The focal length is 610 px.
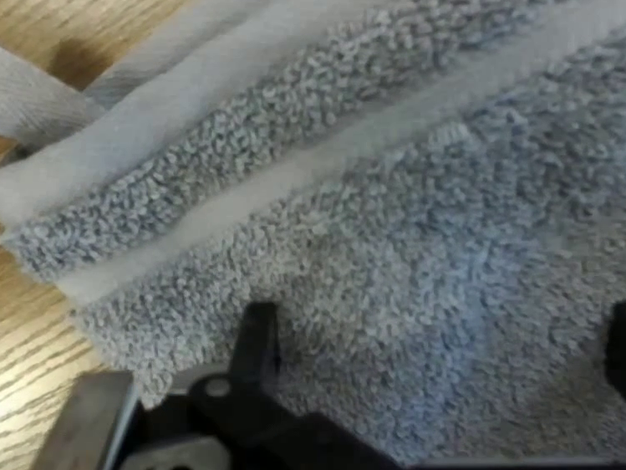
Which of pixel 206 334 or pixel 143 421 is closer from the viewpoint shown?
pixel 143 421

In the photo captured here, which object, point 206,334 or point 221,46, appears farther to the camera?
point 206,334

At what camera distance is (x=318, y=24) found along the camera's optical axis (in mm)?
136

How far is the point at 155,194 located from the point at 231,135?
0.03 meters

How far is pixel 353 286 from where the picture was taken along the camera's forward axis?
0.15 meters

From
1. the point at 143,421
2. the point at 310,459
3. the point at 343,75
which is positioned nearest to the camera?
the point at 310,459

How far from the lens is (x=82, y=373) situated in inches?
7.75

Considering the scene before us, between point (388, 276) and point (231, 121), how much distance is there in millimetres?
53

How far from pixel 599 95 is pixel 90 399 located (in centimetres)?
12.0

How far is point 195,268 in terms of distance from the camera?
0.524 feet

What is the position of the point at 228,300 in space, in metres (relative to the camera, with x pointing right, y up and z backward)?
(-0.022, -0.017, -0.161)

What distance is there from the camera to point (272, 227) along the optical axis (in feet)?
0.50

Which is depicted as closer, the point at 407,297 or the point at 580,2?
the point at 580,2

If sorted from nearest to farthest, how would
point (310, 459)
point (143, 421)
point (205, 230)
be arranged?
point (310, 459), point (143, 421), point (205, 230)

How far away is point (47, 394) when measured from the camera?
202 millimetres

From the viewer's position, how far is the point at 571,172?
0.14 m

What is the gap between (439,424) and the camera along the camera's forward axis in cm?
17.0

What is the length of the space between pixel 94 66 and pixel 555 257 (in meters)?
0.13

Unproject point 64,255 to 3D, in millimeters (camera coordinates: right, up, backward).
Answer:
(-63, -5, -159)

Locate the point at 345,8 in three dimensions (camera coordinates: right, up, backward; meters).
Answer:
(0.007, 0.049, -0.134)

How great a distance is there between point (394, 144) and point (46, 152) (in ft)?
0.26

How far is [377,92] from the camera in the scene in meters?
0.14

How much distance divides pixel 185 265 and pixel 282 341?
3.2 centimetres
